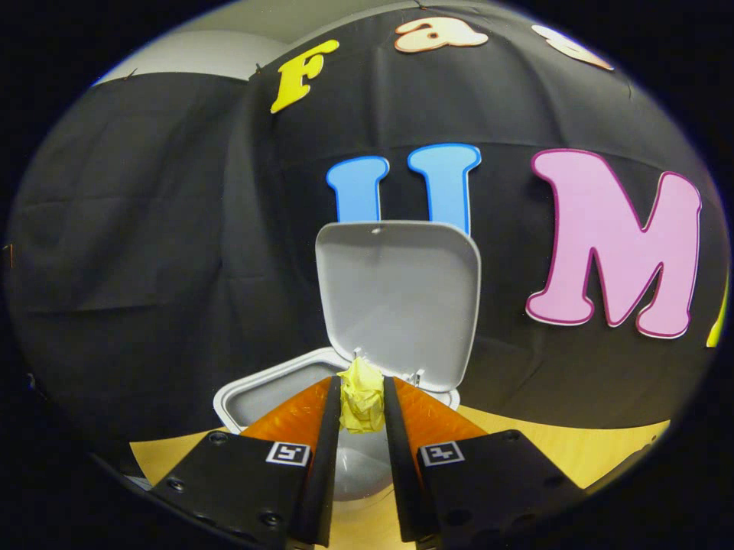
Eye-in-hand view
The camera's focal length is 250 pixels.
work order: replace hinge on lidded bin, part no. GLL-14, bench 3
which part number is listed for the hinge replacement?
GLL-14
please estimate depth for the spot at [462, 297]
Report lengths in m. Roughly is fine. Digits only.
0.20
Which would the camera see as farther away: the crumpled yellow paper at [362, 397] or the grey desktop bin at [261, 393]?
grey desktop bin
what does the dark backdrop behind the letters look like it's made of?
black fabric
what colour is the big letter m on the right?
pink with a darker purple edge
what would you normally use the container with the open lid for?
it's normally used for holding small bits of rubbish.
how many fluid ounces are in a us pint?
16 fluid ounces
